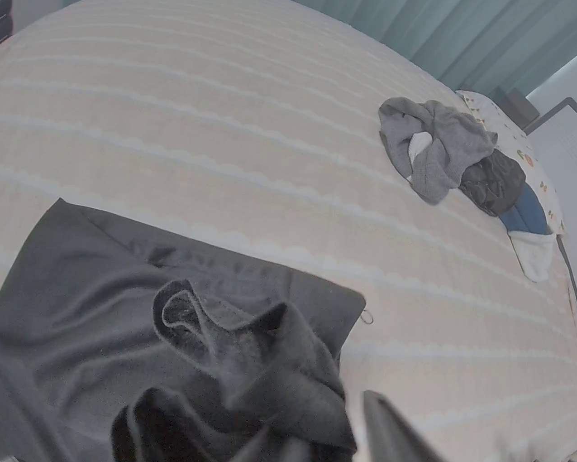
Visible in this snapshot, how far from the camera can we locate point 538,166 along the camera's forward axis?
21.06 inches

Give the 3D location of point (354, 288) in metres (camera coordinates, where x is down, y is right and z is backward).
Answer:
(0.055, 0.063, -0.215)

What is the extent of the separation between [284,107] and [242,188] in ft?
0.556

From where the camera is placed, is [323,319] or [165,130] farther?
[165,130]

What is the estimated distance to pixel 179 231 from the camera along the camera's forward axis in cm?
19.9

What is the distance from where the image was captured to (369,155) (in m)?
0.333

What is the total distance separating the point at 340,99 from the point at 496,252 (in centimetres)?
41.0

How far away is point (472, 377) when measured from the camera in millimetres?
193

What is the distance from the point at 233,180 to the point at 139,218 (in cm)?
9.4

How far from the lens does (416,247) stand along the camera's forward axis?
0.882 feet

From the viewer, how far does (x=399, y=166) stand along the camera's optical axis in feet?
1.101

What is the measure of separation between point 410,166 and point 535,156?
1.055 m

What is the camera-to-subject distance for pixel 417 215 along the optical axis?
30.1cm

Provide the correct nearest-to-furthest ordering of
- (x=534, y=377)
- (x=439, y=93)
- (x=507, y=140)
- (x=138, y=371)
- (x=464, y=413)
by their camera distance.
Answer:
(x=138, y=371)
(x=464, y=413)
(x=534, y=377)
(x=507, y=140)
(x=439, y=93)

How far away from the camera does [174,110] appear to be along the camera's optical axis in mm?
270

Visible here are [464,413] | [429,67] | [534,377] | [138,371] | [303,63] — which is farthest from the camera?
[429,67]

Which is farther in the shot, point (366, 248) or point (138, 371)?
point (366, 248)

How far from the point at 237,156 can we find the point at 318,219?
11.1cm

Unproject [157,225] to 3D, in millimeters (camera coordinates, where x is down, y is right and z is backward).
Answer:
(-7, -112, -196)

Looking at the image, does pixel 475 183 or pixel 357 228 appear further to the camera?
pixel 475 183

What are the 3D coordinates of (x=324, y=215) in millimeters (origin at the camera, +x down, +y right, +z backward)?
(-16, 38, -249)

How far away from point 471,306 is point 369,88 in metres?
0.491

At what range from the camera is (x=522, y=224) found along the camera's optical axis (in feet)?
1.168
